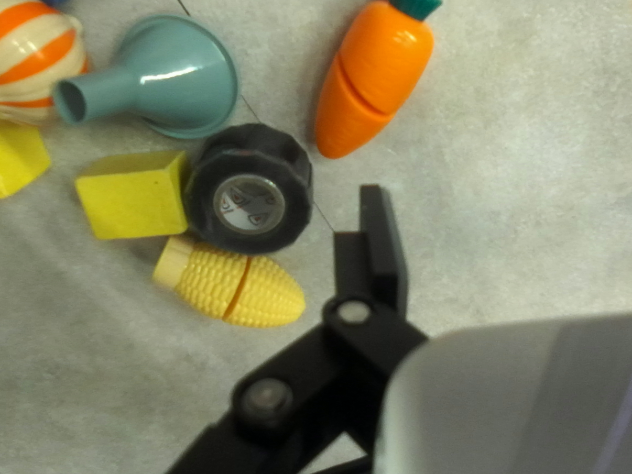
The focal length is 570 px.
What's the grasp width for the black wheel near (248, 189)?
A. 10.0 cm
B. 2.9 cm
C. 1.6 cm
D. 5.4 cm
D
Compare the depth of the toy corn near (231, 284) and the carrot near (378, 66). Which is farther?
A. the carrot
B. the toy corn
B
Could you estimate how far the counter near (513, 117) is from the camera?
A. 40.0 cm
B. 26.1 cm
B
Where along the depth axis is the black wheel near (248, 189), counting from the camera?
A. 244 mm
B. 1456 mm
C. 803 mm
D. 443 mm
A
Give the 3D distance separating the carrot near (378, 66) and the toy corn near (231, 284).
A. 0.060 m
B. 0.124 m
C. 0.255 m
B
